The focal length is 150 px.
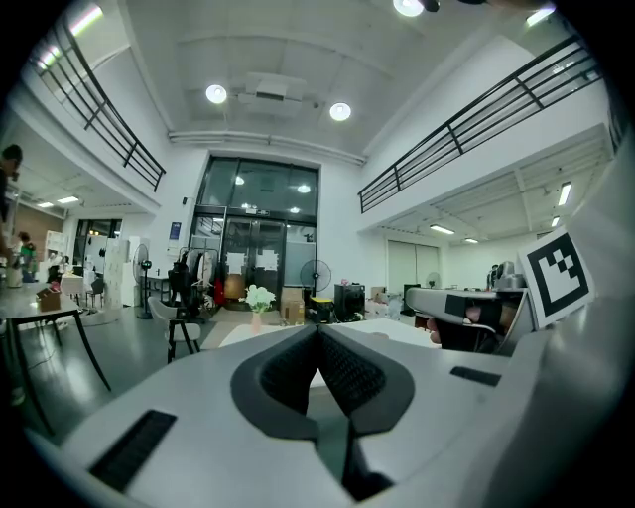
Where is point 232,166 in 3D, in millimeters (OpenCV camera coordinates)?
(-2852, -2950, 4361)

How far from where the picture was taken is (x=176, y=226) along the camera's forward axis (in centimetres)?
332.3

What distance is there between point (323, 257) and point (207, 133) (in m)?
5.386

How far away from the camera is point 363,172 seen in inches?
201.22

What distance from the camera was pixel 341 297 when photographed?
12.271 feet

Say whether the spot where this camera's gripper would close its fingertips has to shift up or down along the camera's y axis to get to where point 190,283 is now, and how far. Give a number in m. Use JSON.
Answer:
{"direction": "down", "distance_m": 0.543}

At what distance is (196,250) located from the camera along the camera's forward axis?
3360 millimetres

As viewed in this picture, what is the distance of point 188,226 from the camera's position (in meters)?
3.524

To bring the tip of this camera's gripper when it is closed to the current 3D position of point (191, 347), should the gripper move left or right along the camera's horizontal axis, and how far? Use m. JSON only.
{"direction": "left", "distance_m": 1.310}

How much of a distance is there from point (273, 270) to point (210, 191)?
3273mm

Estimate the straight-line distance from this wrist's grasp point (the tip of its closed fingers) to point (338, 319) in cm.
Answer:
401.2

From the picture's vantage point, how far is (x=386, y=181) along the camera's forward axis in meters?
3.892

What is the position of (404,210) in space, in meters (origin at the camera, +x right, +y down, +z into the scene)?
(2.010, -0.956, 3.111)

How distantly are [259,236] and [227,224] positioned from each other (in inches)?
40.66

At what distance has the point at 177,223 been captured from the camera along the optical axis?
3342mm

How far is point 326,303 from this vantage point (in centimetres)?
344.1

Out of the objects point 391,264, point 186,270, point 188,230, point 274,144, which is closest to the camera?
point 186,270

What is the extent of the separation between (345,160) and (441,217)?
3764mm

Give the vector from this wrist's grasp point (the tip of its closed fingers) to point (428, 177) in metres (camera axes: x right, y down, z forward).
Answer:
(2.235, -1.572, 2.334)

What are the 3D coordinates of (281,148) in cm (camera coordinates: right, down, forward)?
(-119.9, -357.2, 450.6)

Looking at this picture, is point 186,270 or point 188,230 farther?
point 188,230

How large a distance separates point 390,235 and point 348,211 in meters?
1.917

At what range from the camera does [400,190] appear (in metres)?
3.363

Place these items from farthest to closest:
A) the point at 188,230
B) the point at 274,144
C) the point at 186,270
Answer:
1. the point at 274,144
2. the point at 188,230
3. the point at 186,270

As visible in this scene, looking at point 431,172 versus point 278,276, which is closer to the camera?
point 431,172

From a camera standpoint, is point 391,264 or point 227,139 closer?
point 227,139

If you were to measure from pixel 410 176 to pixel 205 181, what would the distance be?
5988 mm
